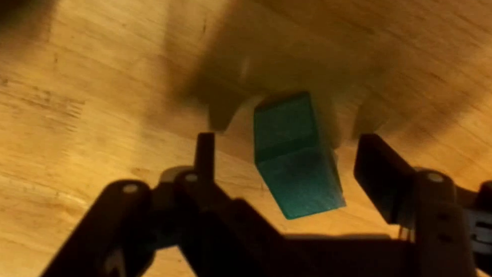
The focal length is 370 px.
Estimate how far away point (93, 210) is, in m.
0.10
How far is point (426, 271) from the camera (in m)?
0.07
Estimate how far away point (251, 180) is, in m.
0.19
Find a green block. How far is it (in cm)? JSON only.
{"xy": [294, 162], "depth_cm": 14.1}
